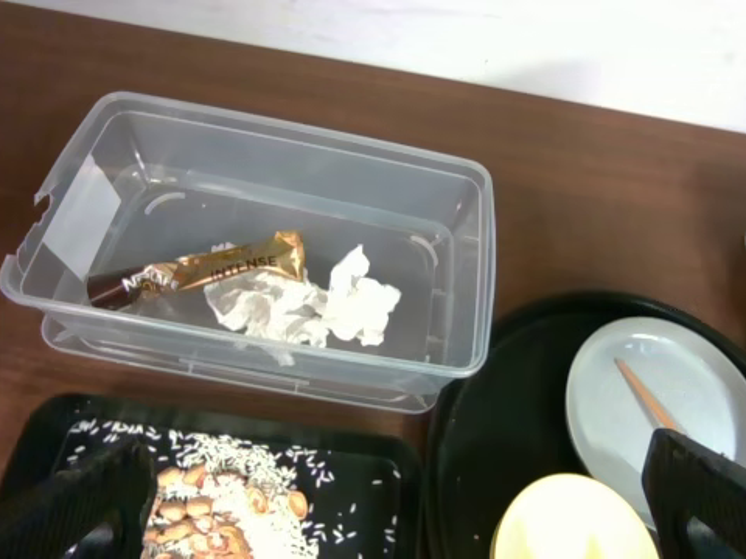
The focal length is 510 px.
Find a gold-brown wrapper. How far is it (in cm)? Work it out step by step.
Location: (275, 255)
Edge pixels: (87, 287), (303, 253)
Size in the image = sqrt((303 - 87)^2 + (287 - 253)^2) = 219 px
Actual size: about 16.5 cm
Depth = focal length * actual size / size in the image = 510 * 16.5 / 219 = 38.4 cm
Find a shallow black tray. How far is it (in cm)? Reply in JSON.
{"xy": [501, 444], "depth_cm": 41.7}
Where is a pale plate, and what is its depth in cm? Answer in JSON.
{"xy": [684, 370], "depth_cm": 47.3}
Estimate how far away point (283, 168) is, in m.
0.454
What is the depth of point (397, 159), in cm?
42.5
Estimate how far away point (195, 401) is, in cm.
39.5
